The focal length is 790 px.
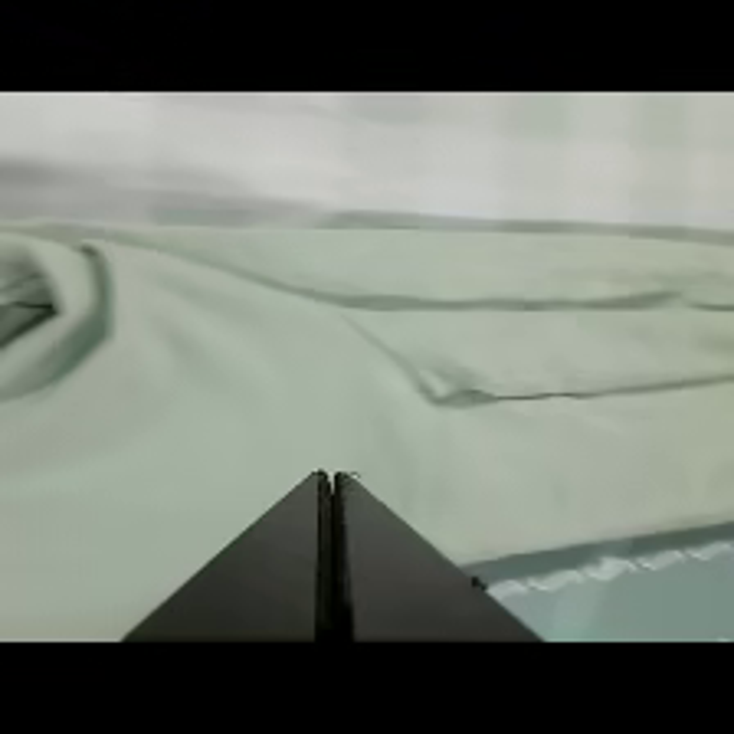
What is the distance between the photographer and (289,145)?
0.32 metres

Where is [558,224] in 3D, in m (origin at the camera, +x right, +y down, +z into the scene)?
(0.104, -0.075, 0.377)

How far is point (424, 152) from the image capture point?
345mm

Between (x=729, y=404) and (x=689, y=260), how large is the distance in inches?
3.23

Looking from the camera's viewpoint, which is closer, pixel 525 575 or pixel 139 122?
pixel 139 122

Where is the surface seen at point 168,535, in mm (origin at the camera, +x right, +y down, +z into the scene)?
(-67, 61, 305)

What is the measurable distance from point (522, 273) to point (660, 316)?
8.9 cm

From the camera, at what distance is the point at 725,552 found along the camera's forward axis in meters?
0.43

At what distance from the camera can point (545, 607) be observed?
0.38 m

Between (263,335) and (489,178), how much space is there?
0.13m

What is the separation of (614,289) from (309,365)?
0.551ft

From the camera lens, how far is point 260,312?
0.32m

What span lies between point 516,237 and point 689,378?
0.13 metres

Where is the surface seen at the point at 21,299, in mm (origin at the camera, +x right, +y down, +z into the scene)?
(-115, -29, 282)

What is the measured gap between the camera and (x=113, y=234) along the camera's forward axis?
0.29 m

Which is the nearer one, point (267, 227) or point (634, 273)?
point (267, 227)

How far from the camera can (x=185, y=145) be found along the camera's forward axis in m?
0.30

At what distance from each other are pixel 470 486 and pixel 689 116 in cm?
22.6

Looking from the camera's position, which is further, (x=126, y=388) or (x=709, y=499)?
(x=709, y=499)

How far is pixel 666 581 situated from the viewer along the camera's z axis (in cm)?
41.2

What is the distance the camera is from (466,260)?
1.173ft
